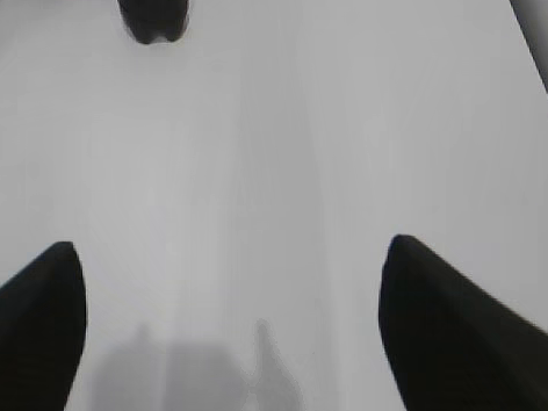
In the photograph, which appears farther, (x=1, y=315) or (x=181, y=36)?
(x=181, y=36)

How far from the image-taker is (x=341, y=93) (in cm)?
45.8

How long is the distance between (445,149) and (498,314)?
360mm

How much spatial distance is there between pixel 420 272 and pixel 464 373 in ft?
0.064

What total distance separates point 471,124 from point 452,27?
4.54 inches

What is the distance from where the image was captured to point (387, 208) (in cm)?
40.0

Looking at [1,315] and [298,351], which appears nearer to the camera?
[1,315]

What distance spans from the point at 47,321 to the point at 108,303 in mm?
266

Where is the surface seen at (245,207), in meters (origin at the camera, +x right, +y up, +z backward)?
(-0.020, -0.001, -0.394)

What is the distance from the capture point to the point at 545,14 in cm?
51.5

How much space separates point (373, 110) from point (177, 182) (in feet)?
0.542

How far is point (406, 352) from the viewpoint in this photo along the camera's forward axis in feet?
0.356

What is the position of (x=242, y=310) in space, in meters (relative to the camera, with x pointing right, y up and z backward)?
(-0.020, -0.064, -0.354)

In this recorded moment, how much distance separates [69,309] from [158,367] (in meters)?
0.239

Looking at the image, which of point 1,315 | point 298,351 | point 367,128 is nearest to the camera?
point 1,315

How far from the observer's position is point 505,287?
1.223 feet

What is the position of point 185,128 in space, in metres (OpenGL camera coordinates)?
(-0.068, 0.059, -0.430)

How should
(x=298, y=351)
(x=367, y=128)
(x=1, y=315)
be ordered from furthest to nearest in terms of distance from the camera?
(x=367, y=128) > (x=298, y=351) > (x=1, y=315)

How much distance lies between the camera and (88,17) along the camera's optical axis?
0.494 metres

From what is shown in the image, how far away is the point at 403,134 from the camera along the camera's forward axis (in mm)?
438

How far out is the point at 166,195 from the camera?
1.298ft

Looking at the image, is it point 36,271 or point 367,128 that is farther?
point 367,128

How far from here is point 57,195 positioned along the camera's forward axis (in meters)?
0.390
